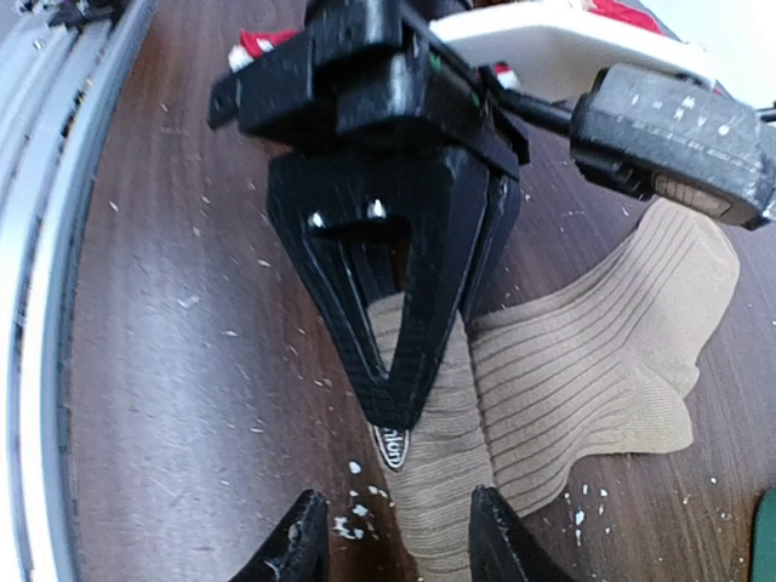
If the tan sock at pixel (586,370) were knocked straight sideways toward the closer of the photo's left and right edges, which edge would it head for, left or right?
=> right
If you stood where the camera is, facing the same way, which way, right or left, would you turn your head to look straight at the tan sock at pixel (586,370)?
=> right
